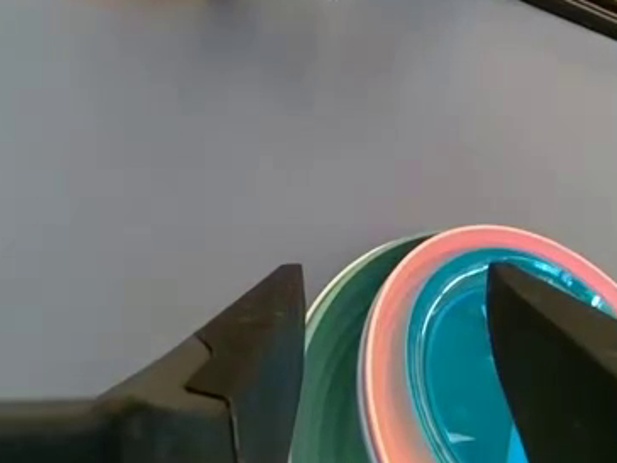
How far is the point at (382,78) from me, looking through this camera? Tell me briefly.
In this image, the depth of the point at (382,78) is roughly 43.3 cm.
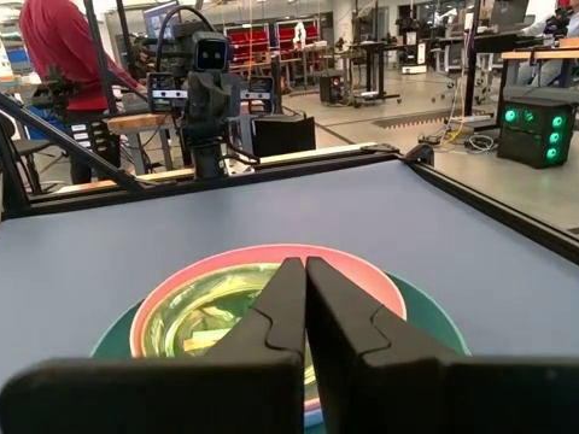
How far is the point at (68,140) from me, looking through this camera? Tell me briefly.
In this image, the depth of the point at (68,140) is roughly 66.1 cm.
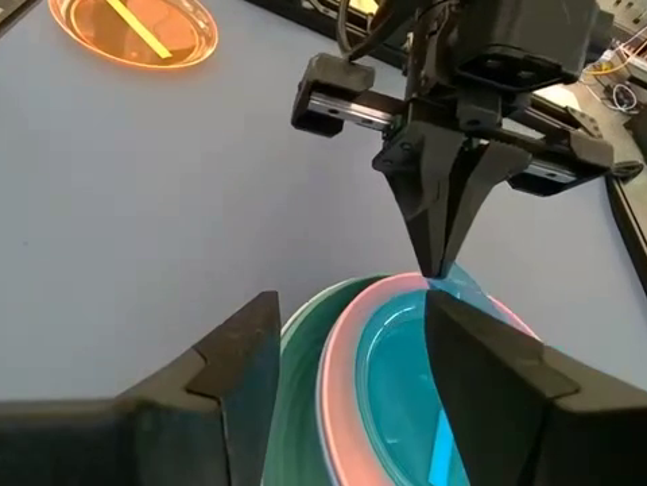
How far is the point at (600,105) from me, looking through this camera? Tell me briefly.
In this image, the depth of the point at (600,105) is roughly 334.4 cm.
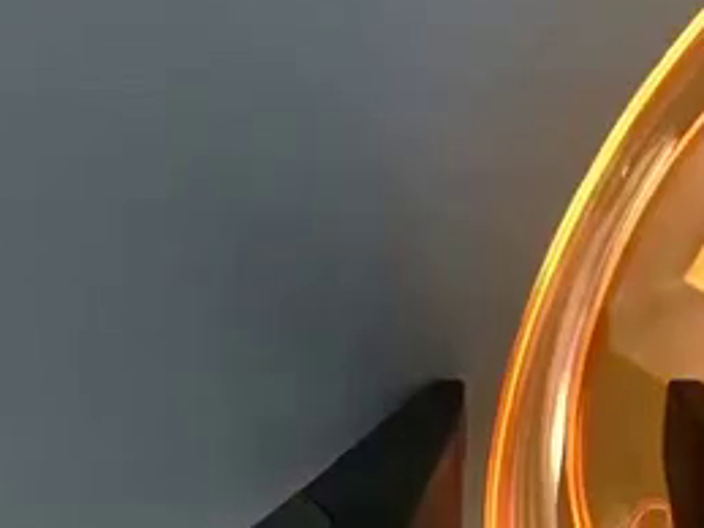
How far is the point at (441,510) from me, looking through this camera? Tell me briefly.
In this image, the depth of the point at (441,510) is roughly 8.3 cm.
